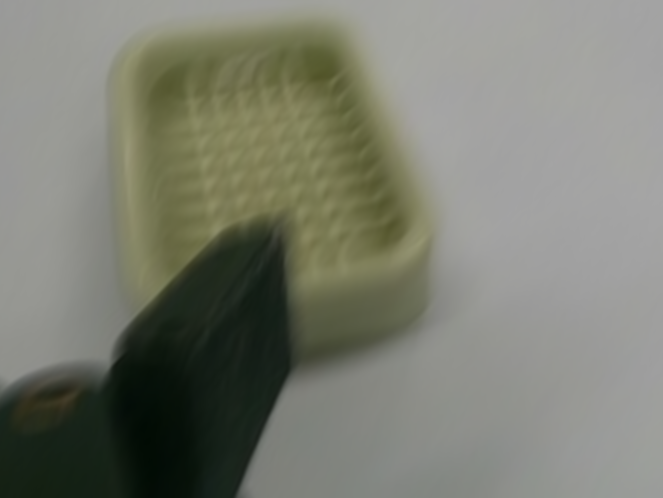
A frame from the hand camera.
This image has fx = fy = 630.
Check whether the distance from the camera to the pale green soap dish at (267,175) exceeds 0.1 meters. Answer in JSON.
{"answer": true}
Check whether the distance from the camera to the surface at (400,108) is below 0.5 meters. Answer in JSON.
{"answer": true}
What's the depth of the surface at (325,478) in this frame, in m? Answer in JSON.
{"answer_m": 0.170}
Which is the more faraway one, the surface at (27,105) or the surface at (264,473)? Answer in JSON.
{"answer": "surface at (27,105)"}
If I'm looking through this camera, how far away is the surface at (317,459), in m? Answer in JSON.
{"answer_m": 0.173}
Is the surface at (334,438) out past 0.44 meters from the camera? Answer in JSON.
{"answer": false}
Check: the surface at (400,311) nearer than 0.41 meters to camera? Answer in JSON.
{"answer": true}
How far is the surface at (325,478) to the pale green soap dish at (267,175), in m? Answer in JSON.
{"answer_m": 0.098}
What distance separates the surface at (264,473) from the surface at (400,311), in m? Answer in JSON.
{"answer_m": 0.056}
